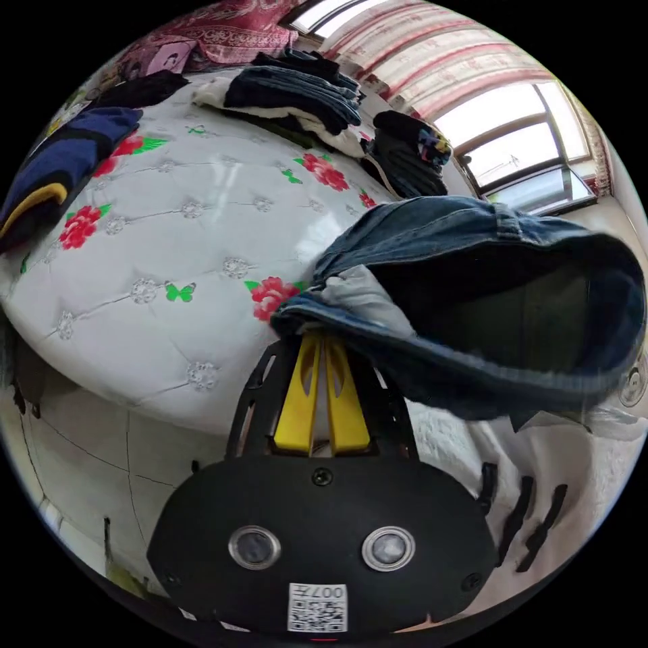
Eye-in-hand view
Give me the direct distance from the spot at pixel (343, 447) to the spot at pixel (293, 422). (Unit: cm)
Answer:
2 cm
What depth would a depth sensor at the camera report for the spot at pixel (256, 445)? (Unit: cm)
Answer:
6 cm
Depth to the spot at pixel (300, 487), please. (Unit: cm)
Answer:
4 cm
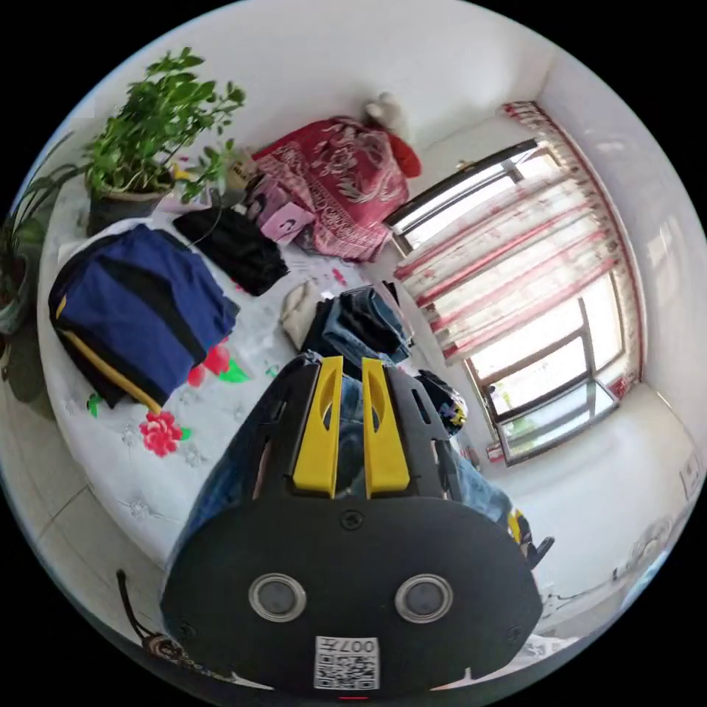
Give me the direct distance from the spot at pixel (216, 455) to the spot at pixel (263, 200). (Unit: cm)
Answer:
107 cm
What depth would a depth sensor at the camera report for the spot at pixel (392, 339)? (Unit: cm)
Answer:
86 cm
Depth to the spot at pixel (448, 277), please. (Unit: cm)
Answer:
169 cm
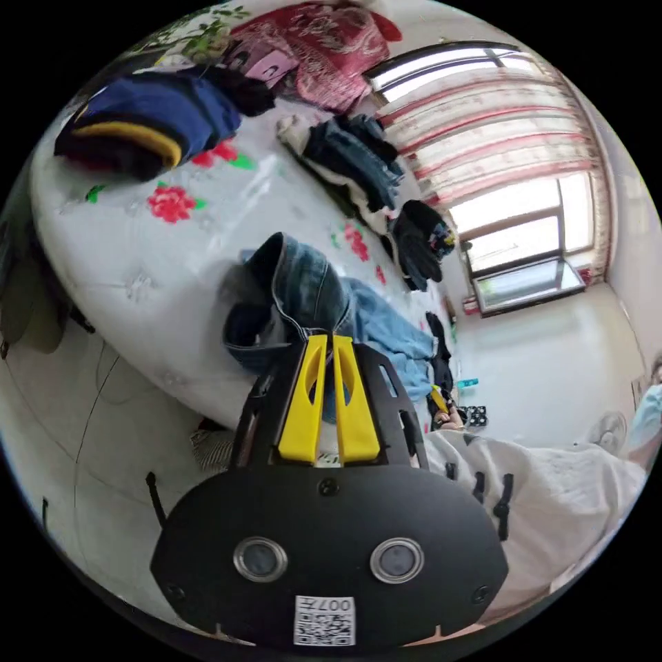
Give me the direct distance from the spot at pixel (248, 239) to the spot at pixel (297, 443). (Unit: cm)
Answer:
36 cm
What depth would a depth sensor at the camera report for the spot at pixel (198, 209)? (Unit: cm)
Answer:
23 cm
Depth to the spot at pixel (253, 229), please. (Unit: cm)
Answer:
32 cm
